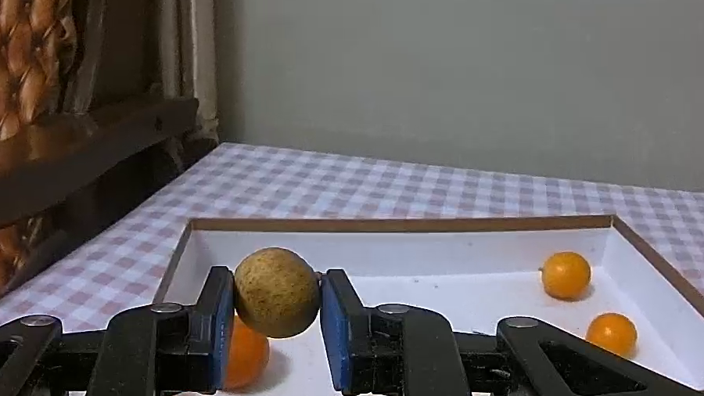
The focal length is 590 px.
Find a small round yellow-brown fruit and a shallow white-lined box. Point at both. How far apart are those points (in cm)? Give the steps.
Small round yellow-brown fruit: pixel (276, 285), depth ≈ 13.3 cm
Shallow white-lined box: pixel (472, 271), depth ≈ 40.4 cm
Gap across the image ≈ 15.4 cm
Depth gap = 40.4 - 13.3 = 27.1 cm
Straight-line distance = √(gap across the image² + depth gap²) = √(15.4² + 27.1²) = 31.2 cm
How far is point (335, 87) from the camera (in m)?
0.714
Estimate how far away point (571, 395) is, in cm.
6.8
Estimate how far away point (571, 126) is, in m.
0.612
